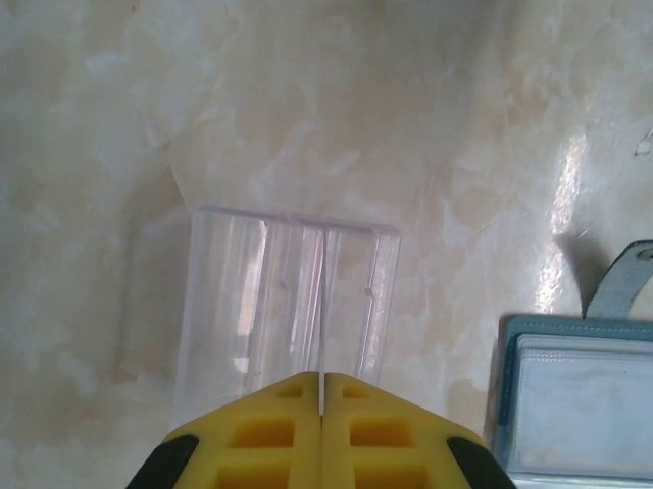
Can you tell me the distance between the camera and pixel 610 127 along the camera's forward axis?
19.7 centimetres

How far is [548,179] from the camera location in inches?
7.83

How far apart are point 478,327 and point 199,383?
5.76 inches

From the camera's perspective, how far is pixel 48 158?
20.0 centimetres

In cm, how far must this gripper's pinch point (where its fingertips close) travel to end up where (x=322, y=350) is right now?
11.3

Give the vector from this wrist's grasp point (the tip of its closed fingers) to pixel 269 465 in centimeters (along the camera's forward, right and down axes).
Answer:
(-3.6, -0.8, -0.3)

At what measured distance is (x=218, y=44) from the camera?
196mm

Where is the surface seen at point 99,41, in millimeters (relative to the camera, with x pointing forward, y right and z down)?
(196, -109, -102)

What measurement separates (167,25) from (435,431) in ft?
0.696

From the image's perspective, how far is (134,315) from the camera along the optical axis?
20.5cm

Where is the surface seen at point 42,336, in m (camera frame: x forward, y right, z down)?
(0.206, -0.144, 0.046)

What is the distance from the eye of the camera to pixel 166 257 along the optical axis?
203 millimetres

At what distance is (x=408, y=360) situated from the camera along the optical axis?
8.09 inches

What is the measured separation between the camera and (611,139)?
7.76 inches

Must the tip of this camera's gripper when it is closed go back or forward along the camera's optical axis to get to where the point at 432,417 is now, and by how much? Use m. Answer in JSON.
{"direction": "back", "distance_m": 0.023}

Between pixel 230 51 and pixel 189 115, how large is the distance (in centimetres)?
3.7

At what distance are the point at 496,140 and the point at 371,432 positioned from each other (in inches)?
6.77

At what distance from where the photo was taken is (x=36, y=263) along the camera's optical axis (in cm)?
20.4

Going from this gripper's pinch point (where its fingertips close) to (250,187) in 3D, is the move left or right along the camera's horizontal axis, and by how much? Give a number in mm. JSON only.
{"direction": "left", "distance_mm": 35}

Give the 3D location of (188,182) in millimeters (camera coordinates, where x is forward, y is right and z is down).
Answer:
(201, -66, -33)

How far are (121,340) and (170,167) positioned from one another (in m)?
0.093

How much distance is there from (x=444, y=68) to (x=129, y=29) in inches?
6.15
